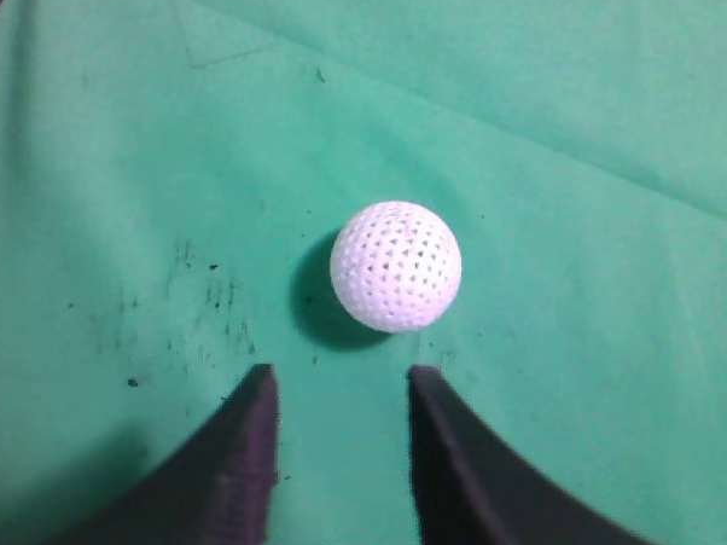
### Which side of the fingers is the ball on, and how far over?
18 mm to the right.

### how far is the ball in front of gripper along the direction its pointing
52 mm.

